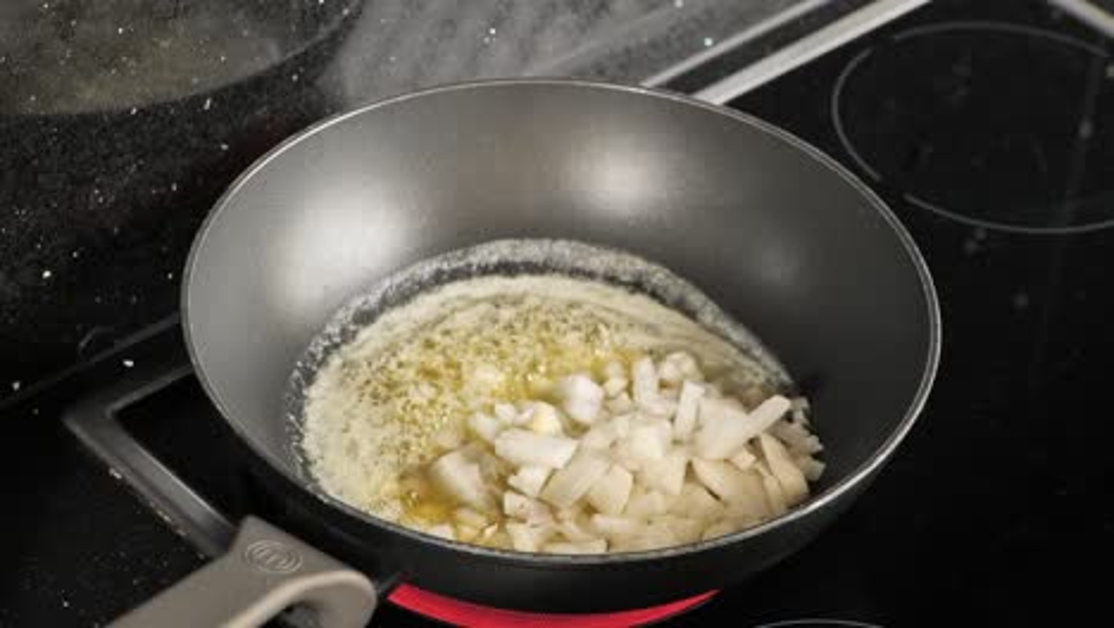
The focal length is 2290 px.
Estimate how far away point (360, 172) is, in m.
0.916
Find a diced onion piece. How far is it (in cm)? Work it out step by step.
Pixel: (734, 426)
Opposite edges: (696, 441), (789, 403)
Size in pixels = sqrt((789 - 696)**2 + (441 - 403)**2) = 100 px
Actual size ~ 3.8 cm
Distance from the camera = focal length * actual size / size in pixels = 2290 * 3.8 / 100 = 87.0 cm
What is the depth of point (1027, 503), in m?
0.874
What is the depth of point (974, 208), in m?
1.005
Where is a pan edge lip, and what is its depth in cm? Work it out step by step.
Pixel: (579, 562)
Opposite edges: (186, 298), (936, 362)
Size in pixels = sqrt((936 - 186)**2 + (362 - 298)**2) = 753 px
Actual size ~ 25.6 cm
Distance from the camera = focal length * actual size / size in pixels = 2290 * 25.6 / 753 = 77.9 cm
